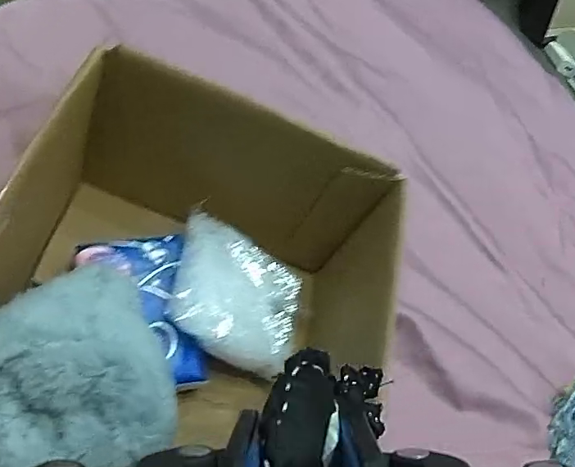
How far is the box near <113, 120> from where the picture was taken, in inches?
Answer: 11.0
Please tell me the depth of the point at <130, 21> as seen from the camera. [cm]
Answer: 39.0
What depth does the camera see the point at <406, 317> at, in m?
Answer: 0.341
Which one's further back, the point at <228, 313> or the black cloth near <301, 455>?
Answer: point at <228, 313>
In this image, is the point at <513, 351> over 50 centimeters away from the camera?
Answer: no
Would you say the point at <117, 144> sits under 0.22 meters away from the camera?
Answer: no
